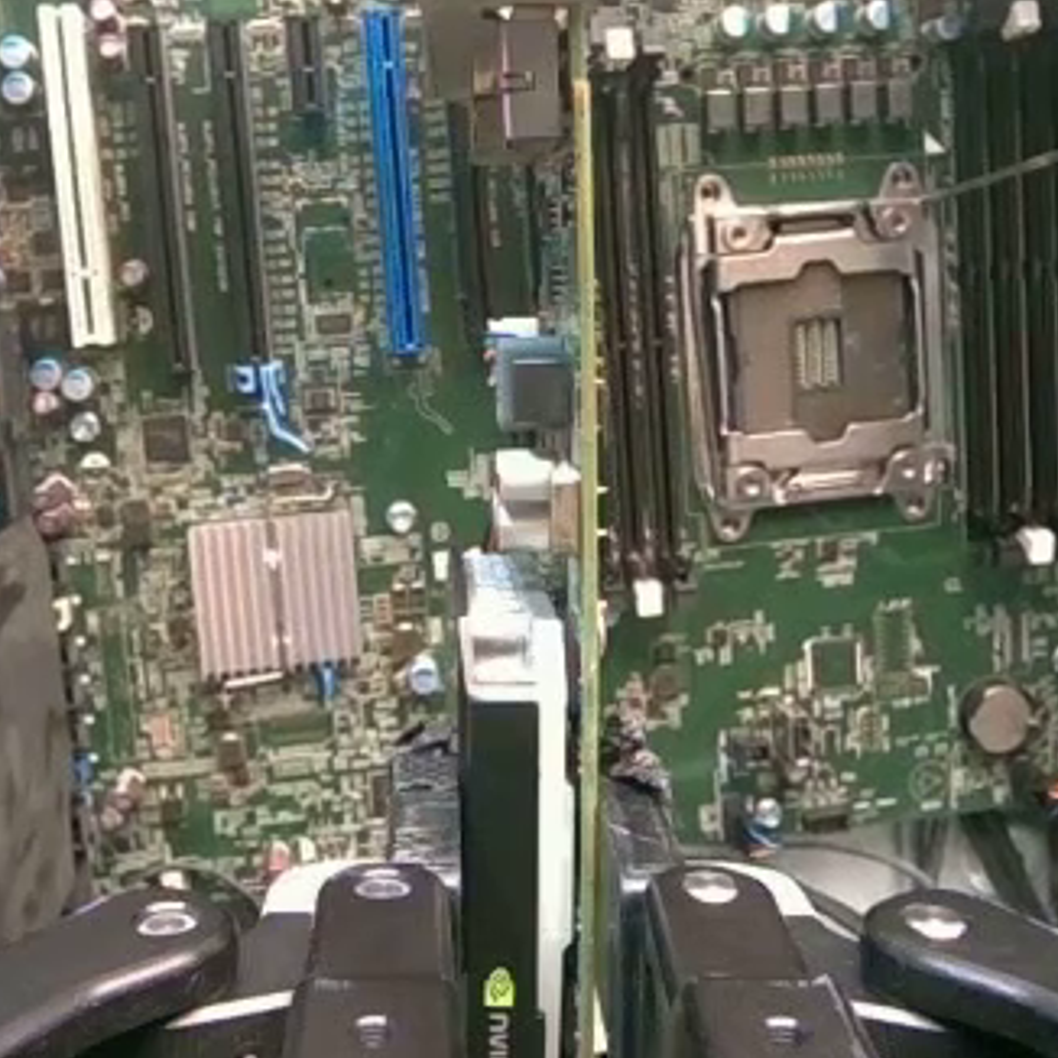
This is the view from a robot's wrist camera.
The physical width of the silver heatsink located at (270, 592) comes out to 4.3 cm.
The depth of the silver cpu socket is 36.2 cm.
